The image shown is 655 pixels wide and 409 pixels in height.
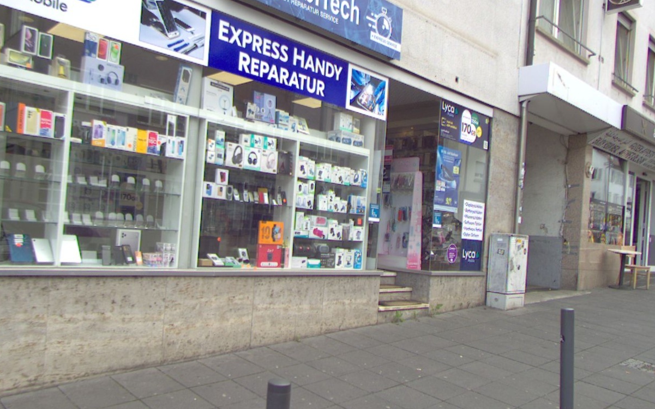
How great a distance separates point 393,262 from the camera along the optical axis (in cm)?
796

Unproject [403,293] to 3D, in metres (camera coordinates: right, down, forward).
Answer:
(1.01, 1.16, 7.36)

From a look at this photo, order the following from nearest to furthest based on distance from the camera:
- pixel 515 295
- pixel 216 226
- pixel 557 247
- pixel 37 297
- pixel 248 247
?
1. pixel 37 297
2. pixel 248 247
3. pixel 515 295
4. pixel 216 226
5. pixel 557 247

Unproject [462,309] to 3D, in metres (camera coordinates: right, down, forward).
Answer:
(1.87, 1.41, 7.73)

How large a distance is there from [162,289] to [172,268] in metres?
0.19

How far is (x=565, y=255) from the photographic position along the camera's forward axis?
11.1 metres

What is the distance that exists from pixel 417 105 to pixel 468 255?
10.6 ft

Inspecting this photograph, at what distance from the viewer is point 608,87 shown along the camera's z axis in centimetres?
1162

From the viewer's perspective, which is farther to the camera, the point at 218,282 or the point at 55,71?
the point at 218,282

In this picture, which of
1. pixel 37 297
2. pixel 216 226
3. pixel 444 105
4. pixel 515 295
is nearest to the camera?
pixel 37 297

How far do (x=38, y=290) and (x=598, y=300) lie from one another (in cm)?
892

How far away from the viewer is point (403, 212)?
26.4ft

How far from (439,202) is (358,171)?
1.67 meters

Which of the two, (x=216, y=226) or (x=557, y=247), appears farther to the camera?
(x=557, y=247)

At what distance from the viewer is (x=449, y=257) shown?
8008mm

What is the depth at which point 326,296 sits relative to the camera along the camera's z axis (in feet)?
19.3

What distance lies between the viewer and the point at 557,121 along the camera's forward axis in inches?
414

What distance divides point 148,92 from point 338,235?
254 centimetres

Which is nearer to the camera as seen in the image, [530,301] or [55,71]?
[55,71]

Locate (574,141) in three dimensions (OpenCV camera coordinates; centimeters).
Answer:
(482, -118, 1122)

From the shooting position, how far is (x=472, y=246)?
26.6 feet

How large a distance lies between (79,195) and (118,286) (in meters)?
2.81

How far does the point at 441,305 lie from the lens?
7.47 m
